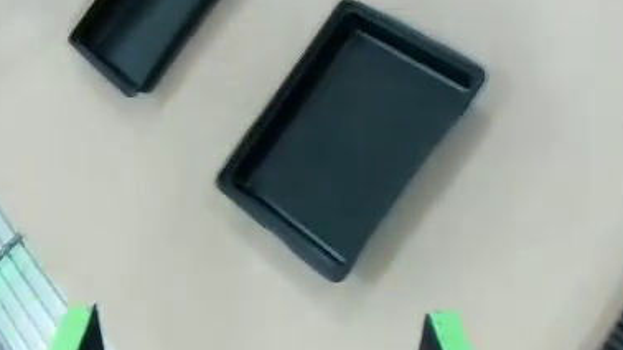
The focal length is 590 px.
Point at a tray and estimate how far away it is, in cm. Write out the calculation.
Position in the image: (374, 93)
Edges: (276, 233), (418, 33)
Apparent span = sqrt((418 - 276)^2 + (233 - 33)^2) = 245 px
Real span: about 18.9 cm
Distance from the camera = focal length * real span / apparent span = 590 * 18.9 / 245 = 45.5 cm
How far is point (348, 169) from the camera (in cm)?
46.0
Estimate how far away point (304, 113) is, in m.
0.49
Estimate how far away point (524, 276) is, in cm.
37.8
